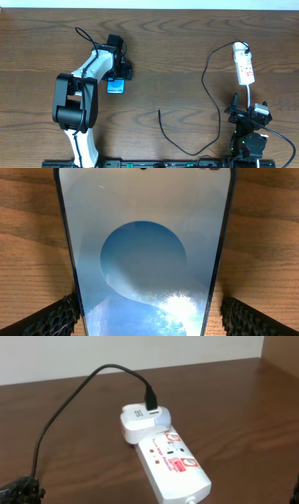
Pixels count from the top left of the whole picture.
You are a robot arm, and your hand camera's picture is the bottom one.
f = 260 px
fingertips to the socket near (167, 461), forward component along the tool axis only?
7.4 in
